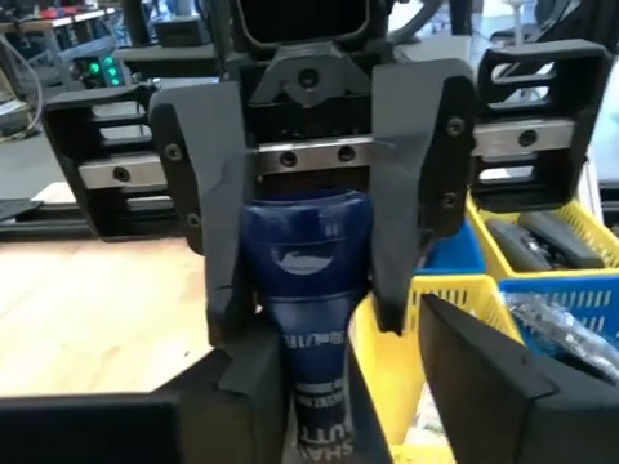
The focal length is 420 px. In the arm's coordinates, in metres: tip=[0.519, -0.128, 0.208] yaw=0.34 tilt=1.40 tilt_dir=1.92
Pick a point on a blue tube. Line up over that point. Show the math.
Blue tube: at (304, 321)
Going straight down, the gripper lands at: (356, 309)
Error right in the picture ≈ -0.012 m
Error up in the picture ≈ -0.020 m
Picture right, in the arm's axes = (cos(yaw), sin(yaw)) = (cos(0.34), sin(0.34)) = (0.943, 0.333)
Picture up, in the arm's axes = (-sin(yaw), cos(yaw)) = (-0.333, 0.943)
Move = error right · picture right + error up · picture up = -0.012 · (0.943, 0.333) + (-0.020) · (-0.333, 0.943) = (-0.005, -0.023) m
New position = tip + move = (0.519, -0.128) + (-0.005, -0.023) = (0.514, -0.151) m
Length of the move = √((-0.005)² + (-0.023)²) = 0.024 m
Lined up to begin with (within 0.02 m)? 0.024 ≥ 0.02, so no
